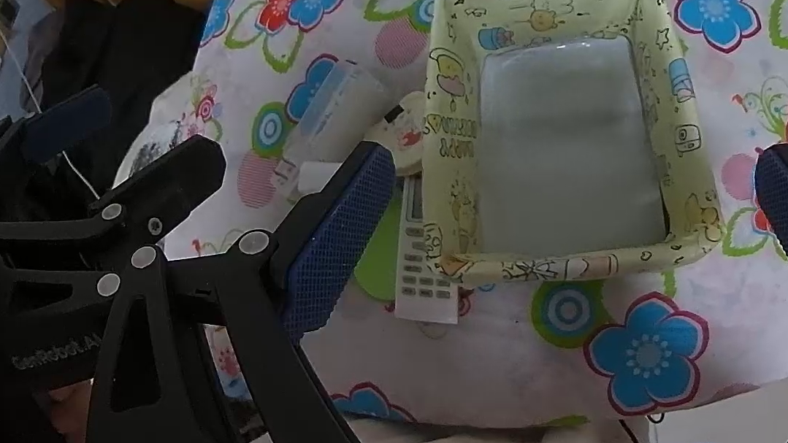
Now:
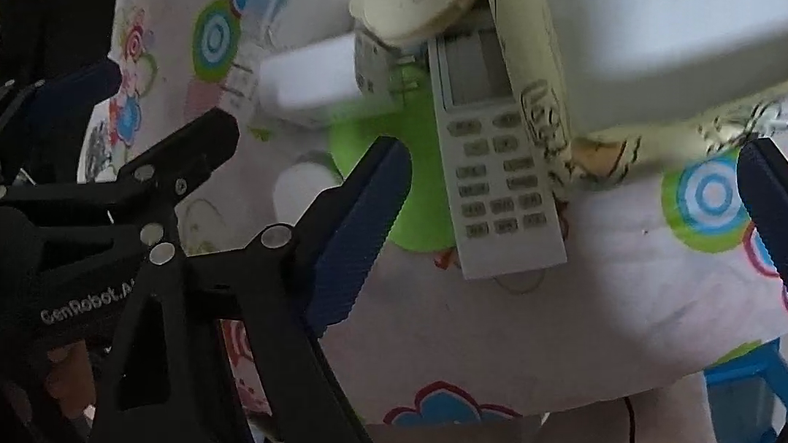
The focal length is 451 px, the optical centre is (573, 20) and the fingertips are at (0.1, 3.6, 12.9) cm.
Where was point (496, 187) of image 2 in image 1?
[425, 270]
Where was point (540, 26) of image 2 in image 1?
[446, 193]
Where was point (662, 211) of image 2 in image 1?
[530, 311]
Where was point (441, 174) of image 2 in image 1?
[396, 254]
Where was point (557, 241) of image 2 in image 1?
[453, 310]
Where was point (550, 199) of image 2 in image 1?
[454, 285]
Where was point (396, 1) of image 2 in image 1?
[390, 146]
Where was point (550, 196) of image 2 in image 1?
[453, 283]
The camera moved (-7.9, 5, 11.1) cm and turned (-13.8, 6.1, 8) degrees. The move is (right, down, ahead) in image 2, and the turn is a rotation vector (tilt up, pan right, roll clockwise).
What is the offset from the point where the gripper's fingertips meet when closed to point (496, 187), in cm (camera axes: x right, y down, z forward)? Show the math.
In image 1: (425, 270)
Lens distortion: too large to triangulate
Estimated depth ~ 17.6 cm
Right of the camera ~ -3.2 cm
Down from the camera ~ 6.9 cm
From the fingertips = (right, down, depth) - fingertips = (-3.2, 6.9, 17.6) - (0.1, 3.6, 12.9) = (-3.3, 3.3, 4.7) cm
Would closing now pinch that exact spot? no
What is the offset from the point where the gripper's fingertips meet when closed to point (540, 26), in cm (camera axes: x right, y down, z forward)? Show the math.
In image 1: (446, 193)
Lens distortion: too large to triangulate
Estimated depth ~ 13.3 cm
Right of the camera = (x - centre x) * depth / focal length = (540 - 573) * 13.3 / 451 = -1.0 cm
Down from the camera = (y - centre y) * depth / focal length = (26 - 20) * 13.3 / 451 = 0.2 cm
From the fingertips = (right, down, depth) - fingertips = (-1.0, 0.2, 13.3) - (0.1, 3.6, 12.9) = (-1.1, -3.4, 0.4) cm
Would closing now pinch that exact spot? no
